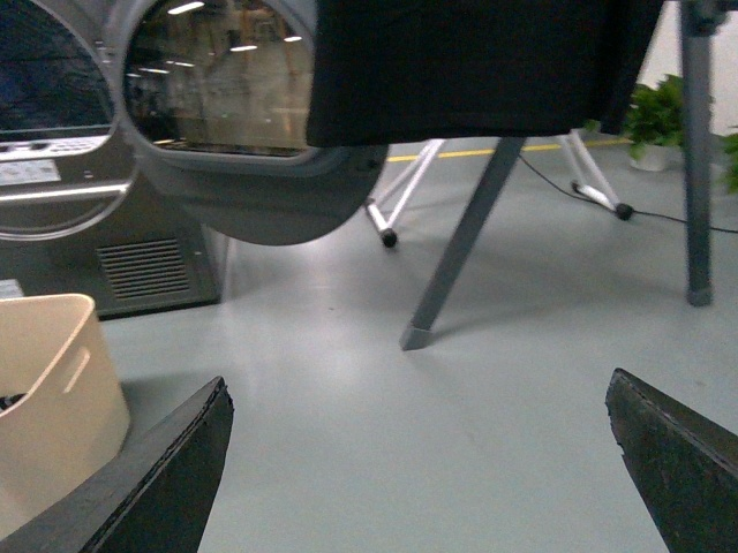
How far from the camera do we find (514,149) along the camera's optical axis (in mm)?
744

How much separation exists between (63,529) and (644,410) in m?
0.096

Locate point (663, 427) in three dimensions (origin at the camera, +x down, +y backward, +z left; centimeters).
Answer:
(2.6, -8.1, -5.2)

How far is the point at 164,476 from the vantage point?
0.238 feet

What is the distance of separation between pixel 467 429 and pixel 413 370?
168 millimetres

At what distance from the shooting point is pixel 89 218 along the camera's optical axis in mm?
984

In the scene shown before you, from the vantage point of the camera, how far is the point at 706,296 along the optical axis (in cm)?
103.7

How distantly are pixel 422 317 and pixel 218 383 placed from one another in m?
0.861

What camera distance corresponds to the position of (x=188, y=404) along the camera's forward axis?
0.278 ft

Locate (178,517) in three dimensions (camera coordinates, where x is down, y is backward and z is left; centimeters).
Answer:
(4.0, -7.8, 3.3)

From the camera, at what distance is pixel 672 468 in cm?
8.0

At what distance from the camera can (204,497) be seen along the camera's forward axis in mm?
87

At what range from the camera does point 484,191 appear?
79.2 cm

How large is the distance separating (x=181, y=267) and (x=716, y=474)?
1.104 metres

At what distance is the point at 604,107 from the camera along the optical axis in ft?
2.158

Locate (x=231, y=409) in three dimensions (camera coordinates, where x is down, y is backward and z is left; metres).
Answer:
(0.029, -0.105, 0.032)

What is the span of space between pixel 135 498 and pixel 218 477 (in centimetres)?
2.6
